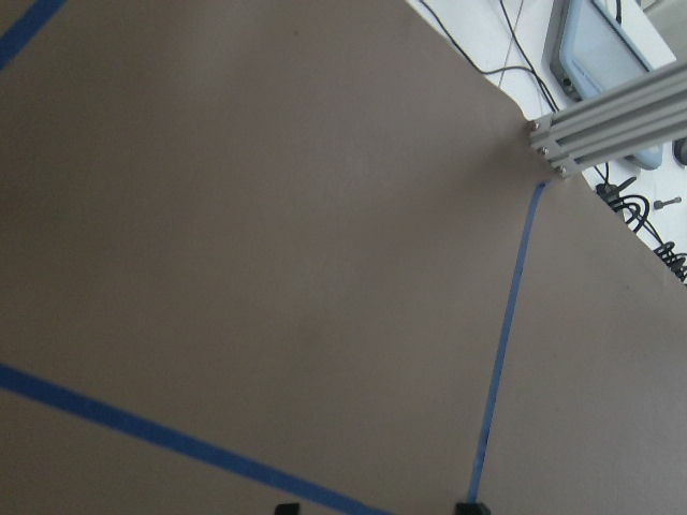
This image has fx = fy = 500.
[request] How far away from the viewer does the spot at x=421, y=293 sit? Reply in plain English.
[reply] Roughly 15.0 in.
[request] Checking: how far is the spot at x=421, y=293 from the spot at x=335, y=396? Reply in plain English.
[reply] It comes to 4.2 in.
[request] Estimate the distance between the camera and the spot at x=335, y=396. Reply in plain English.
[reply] I'd estimate 12.6 in.
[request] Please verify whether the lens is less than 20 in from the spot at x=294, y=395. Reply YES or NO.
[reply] YES
